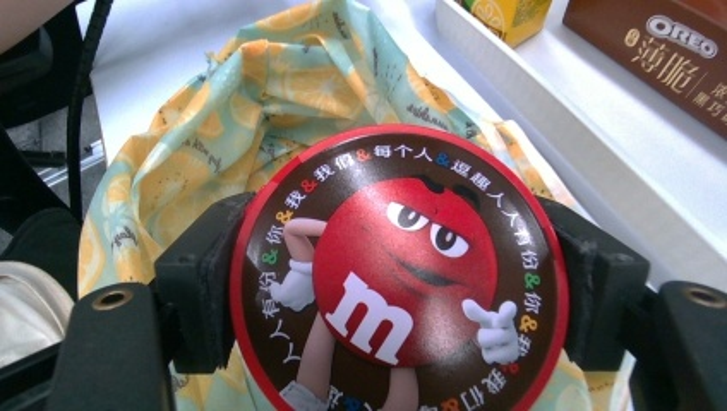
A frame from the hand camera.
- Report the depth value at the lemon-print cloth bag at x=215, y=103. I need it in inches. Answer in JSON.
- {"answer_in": 7.1}
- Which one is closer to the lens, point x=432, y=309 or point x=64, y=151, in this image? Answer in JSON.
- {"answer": "point x=432, y=309"}
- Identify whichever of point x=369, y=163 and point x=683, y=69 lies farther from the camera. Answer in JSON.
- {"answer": "point x=683, y=69"}
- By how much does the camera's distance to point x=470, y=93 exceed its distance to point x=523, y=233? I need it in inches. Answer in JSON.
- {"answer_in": 7.6}
